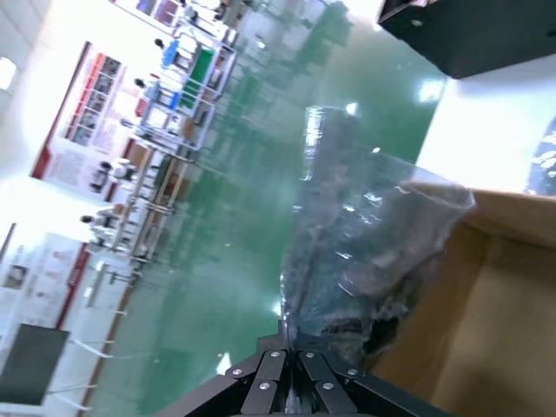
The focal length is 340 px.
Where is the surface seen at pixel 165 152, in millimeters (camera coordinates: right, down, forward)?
(-2047, -1012, 6321)

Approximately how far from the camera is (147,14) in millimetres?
6463

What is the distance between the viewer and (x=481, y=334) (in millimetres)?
358

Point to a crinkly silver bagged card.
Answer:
(365,252)

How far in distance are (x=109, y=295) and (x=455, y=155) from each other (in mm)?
7090

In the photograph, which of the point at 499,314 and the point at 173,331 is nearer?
the point at 499,314

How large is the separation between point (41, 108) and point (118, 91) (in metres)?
1.37

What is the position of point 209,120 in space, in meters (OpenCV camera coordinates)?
(-1.261, -1.657, 6.520)

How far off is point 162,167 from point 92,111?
1.74 meters

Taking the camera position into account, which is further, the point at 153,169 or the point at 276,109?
the point at 153,169

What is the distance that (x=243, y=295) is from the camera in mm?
2749

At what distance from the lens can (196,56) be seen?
6.25 metres

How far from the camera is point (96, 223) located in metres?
6.20

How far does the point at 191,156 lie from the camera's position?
6.68 meters

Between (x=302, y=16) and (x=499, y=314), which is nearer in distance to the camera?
(x=499, y=314)

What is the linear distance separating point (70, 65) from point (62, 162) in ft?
5.92

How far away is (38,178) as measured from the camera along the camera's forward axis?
621.7 cm

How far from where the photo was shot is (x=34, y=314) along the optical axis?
6001 millimetres
